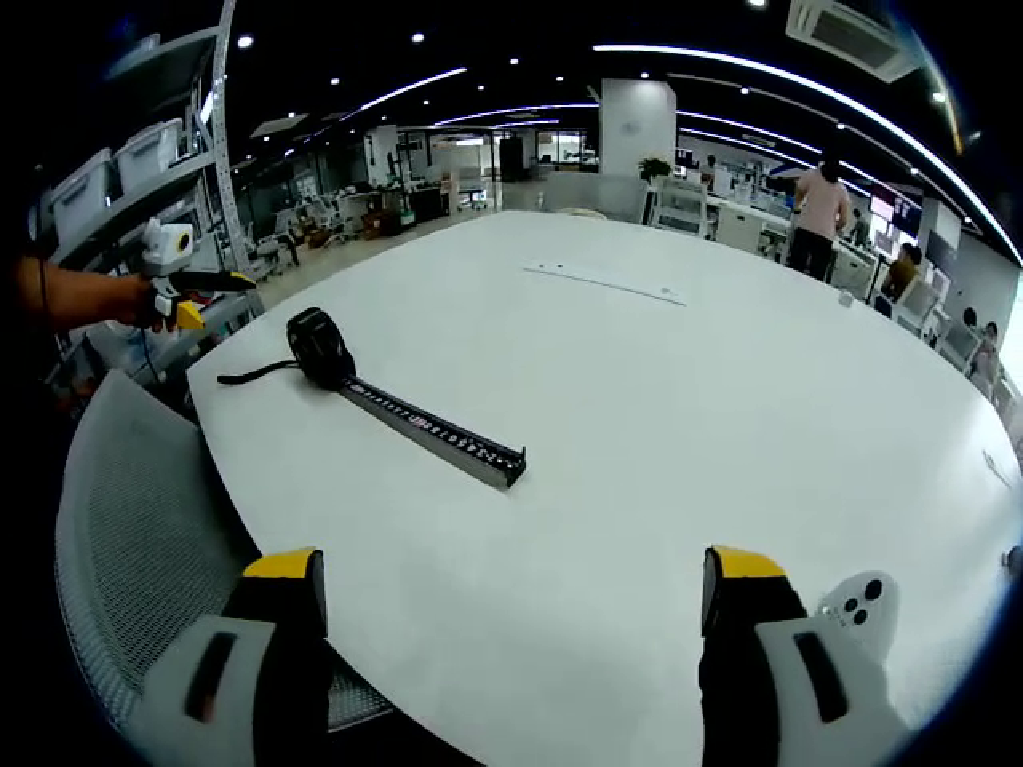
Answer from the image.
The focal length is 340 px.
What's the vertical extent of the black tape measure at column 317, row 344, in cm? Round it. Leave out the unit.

8

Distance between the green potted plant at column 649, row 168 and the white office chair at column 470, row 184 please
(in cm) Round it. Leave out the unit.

344

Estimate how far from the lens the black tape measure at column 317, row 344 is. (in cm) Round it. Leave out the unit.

31

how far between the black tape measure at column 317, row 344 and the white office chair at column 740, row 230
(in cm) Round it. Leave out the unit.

313

